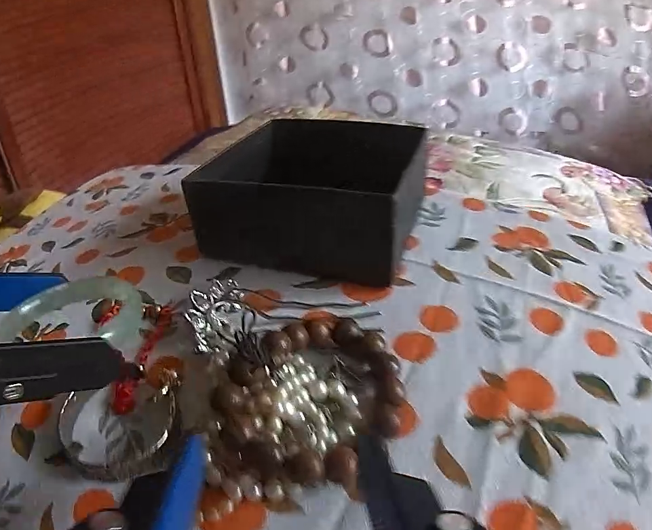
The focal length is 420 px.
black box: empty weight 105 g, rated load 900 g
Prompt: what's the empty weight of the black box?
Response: The black box weighs 105 g empty.

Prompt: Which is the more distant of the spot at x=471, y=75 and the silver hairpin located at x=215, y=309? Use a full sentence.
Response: As for the spot at x=471, y=75 and the silver hairpin located at x=215, y=309, the farther away is the spot at x=471, y=75.

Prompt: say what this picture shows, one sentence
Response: A pile of beaded jewelry and some bangles lie on a patterned cloth near an open black box, with gripper parts visible at the edge of the view.

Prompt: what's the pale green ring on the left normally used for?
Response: It looks like a bangle, which is worn around the wrist as jewelry.

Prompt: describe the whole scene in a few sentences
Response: An open black box sits on a white cloth printed with orange fruit and leaves, with brown and pearly beads, a silvery ornament and bangles in front of it. Black and blue gripper parts reach in from the left and bottom edges. Behind are a floral fabric, a pale curtain with circles and a reddish-brown wooden panel.

